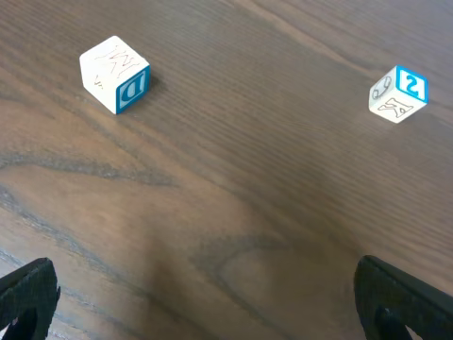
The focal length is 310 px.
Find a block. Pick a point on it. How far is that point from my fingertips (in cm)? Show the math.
Where the fingertips would meet: pixel (200, 281), depth ≈ 9.5 cm
Block: pixel (399, 93), depth ≈ 23.8 cm
Ahead = object depth - fingertip depth = 23.8 - 9.5 = 14.3 cm
Right of the fingertips ≈ 15.6 cm
Down from the fingertips ≈ -9.4 cm
Distance = √(ahead² + right² + down²) = √(14.3² + 15.6² + (-9.4)²) = 23.2 cm
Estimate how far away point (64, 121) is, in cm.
19.2
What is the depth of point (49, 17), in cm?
22.1
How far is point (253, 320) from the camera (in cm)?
17.1
